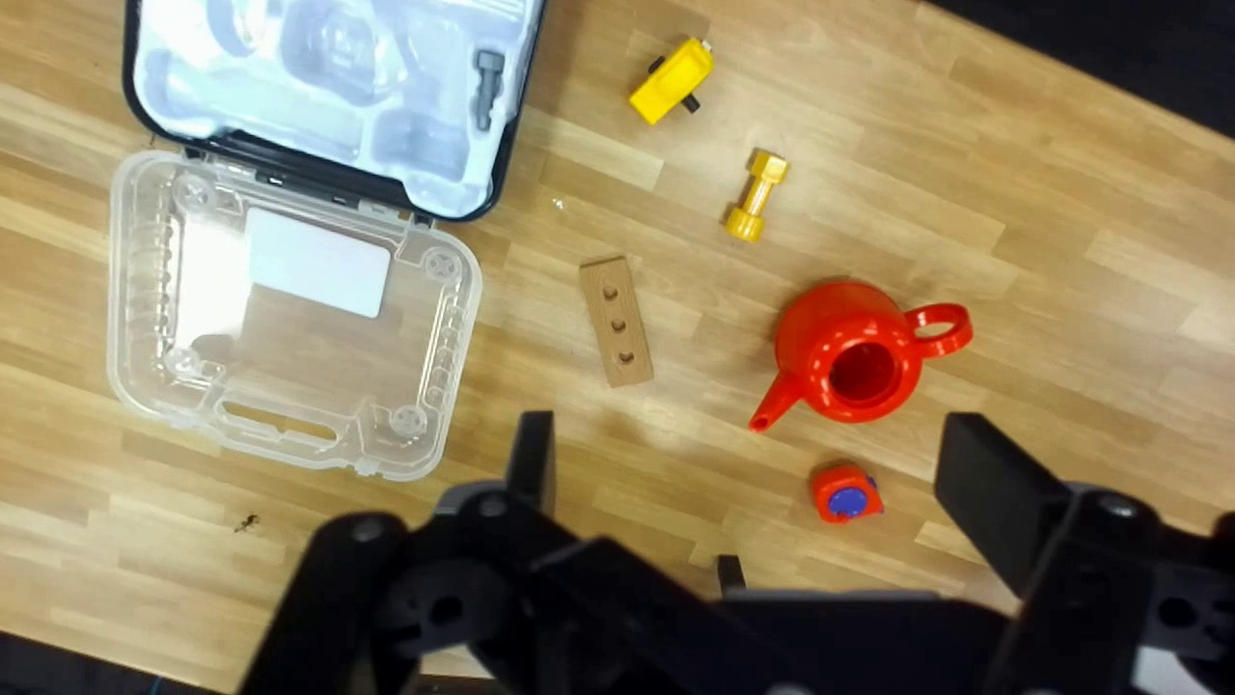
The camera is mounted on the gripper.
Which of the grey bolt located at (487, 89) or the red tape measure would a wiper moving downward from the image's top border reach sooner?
the grey bolt
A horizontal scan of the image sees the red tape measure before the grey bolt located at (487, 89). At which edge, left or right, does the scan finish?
left
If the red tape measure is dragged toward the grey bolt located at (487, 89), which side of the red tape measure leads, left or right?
left
